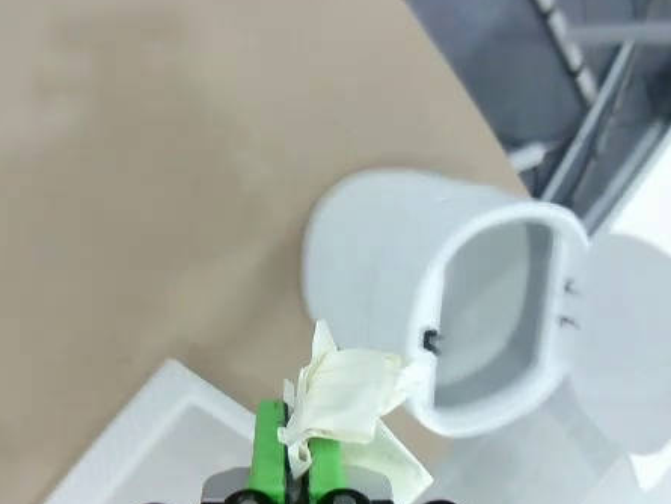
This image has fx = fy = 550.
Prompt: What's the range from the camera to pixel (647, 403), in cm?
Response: 23.8 cm

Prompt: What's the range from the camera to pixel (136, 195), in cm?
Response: 31.3 cm

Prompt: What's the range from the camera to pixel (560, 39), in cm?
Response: 154.5 cm

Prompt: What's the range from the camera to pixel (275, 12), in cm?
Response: 32.0 cm

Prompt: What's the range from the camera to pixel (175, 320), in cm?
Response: 34.5 cm

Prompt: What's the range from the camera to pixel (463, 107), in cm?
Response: 40.0 cm

